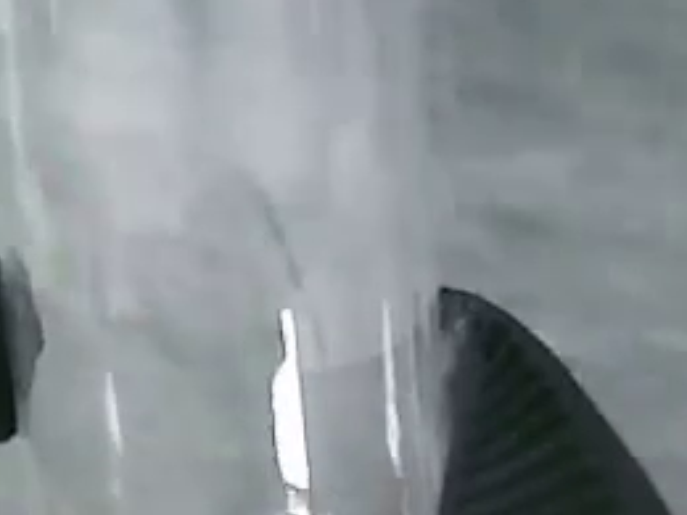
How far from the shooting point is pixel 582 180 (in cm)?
17.9

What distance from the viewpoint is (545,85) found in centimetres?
17.4

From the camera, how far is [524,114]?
0.576 ft

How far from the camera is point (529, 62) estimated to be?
0.566ft

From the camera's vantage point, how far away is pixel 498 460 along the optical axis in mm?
103

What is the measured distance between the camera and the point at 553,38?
0.171 m

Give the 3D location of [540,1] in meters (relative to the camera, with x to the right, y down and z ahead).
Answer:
(0.028, -0.037, 0.169)

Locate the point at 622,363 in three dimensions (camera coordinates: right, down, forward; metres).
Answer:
(0.043, 0.016, 0.191)

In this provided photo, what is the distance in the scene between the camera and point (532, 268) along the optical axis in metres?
0.184

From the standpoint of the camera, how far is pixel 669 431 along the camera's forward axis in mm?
196

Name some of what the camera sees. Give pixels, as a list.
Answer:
- clear bottle [204,96]
